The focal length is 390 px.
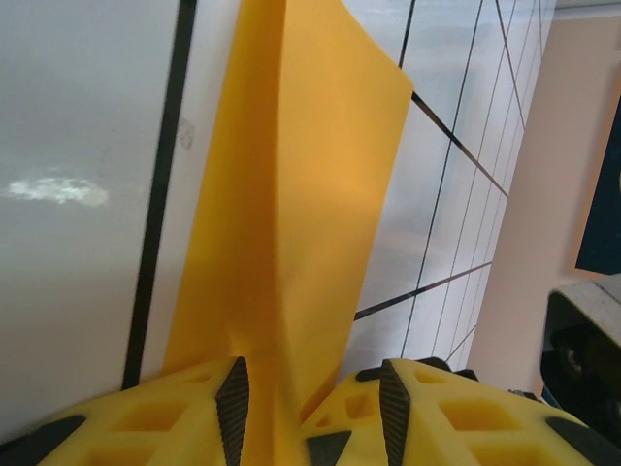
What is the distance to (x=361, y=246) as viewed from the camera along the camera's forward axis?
158 mm

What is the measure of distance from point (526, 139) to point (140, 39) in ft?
2.210

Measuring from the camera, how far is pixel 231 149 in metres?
0.086

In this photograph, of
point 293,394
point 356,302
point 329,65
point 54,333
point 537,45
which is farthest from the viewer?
point 537,45

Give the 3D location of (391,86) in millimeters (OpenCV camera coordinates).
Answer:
(32, -57, 148)

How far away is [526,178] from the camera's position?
60.9 cm

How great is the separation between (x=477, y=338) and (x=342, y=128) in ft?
2.008

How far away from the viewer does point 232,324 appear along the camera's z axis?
0.330 ft

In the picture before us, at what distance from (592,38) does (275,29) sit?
2.304ft

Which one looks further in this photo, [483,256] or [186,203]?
[483,256]

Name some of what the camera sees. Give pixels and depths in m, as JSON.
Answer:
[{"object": "paper", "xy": [292, 194], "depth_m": 0.110}]

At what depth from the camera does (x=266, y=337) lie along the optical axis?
0.376 feet

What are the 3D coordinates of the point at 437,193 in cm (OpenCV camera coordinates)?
(8.0, -2.6, 23.8)

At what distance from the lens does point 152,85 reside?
2.65 inches

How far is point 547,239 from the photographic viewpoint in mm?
596

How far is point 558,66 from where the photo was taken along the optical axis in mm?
594

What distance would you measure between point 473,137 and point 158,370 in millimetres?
276

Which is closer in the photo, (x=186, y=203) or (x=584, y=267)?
(x=186, y=203)
